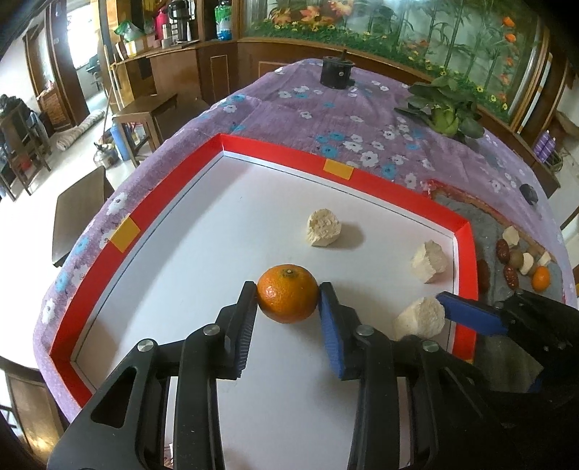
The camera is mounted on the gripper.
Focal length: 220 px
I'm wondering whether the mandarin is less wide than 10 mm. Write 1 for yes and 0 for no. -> 0
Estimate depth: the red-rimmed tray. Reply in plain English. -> The distance from the camera to the red-rimmed tray is 194 mm.
